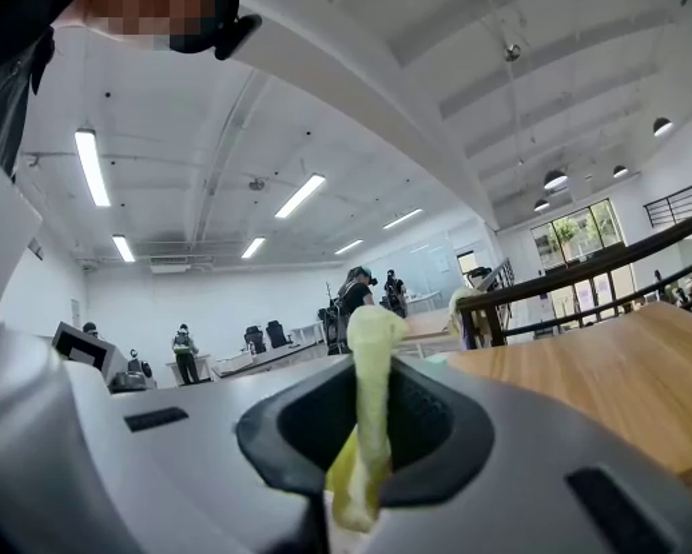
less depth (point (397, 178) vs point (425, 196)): point (397, 178)
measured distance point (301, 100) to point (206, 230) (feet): 11.7
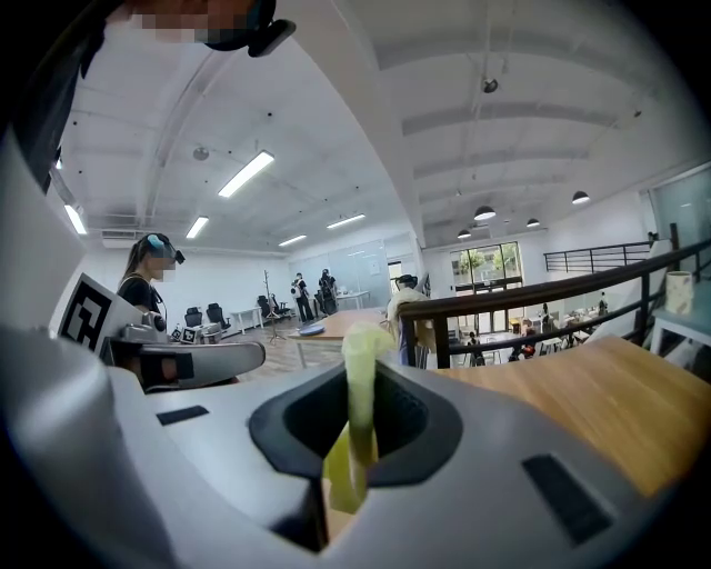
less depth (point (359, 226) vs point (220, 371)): point (220, 371)
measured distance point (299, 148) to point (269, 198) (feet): 5.9
